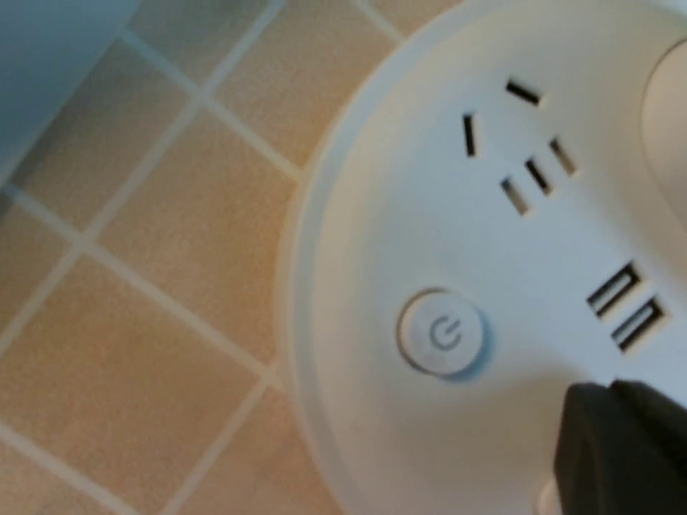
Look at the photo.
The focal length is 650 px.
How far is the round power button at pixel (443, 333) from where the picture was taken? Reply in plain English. The distance from the camera to the round power button at pixel (443, 333) comes out to 4.5 in.
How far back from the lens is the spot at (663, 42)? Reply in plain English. The distance from the camera to the spot at (663, 42) is 5.0 in.
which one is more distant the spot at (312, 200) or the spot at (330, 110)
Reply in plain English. In this photo, of the spot at (312, 200) and the spot at (330, 110), the more distant one is the spot at (330, 110).
